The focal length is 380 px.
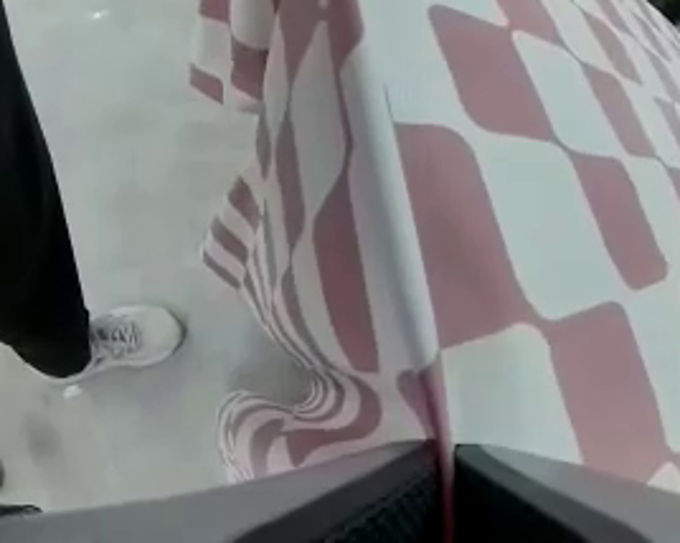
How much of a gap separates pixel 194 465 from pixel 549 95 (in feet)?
2.815

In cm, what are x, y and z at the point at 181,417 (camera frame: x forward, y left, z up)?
(77.3, 33.0, -29.1)

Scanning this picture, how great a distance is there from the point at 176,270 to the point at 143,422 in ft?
1.039

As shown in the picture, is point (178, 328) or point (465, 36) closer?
point (465, 36)

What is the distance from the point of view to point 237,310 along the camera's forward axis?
34.05 inches

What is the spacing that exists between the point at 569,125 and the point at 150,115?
1.019 metres

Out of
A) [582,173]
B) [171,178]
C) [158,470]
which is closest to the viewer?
[582,173]

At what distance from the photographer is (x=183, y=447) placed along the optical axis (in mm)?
755

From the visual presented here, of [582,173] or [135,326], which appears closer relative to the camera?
[582,173]

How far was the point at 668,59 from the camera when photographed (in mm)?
343

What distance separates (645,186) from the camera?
18.7 centimetres

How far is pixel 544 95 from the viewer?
172 mm

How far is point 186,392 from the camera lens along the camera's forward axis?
0.790m

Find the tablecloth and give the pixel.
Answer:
[518, 176]

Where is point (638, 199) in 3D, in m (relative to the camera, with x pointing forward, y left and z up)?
(0.177, -0.173, 0.043)

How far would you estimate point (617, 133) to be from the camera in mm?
194

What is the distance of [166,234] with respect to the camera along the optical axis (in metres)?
0.867

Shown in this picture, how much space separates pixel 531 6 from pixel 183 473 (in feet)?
2.997
